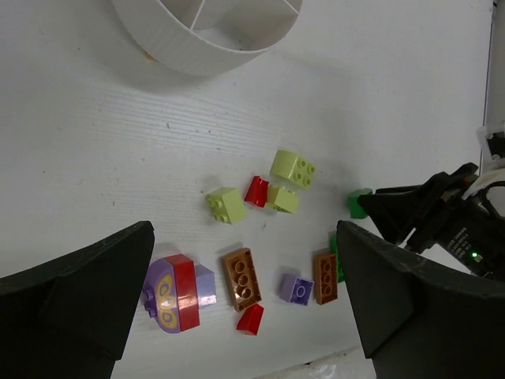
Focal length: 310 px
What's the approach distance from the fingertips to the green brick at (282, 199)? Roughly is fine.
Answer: ~13 cm.
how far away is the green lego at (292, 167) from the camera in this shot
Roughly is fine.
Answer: ~36 cm.
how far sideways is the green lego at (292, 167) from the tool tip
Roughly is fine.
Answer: 5 cm to the right.
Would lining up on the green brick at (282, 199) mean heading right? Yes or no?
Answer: Yes.
